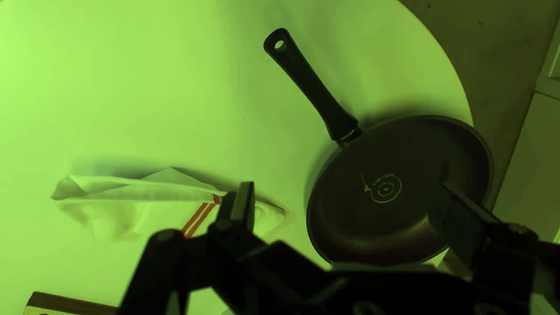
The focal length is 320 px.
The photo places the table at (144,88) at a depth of 42.3 centimeters.
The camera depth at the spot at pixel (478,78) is 147.4 centimeters.
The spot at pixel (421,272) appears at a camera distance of 9.7 centimeters.
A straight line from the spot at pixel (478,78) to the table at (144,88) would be 153.4 centimeters long.
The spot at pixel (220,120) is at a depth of 46.0 centimeters.
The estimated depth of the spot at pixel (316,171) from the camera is 52.3 centimeters.
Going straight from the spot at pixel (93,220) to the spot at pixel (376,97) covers 45.7 centimeters.
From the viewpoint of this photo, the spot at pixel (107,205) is 47.0 centimeters away.
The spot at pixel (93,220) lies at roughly 47.4 centimeters from the camera.
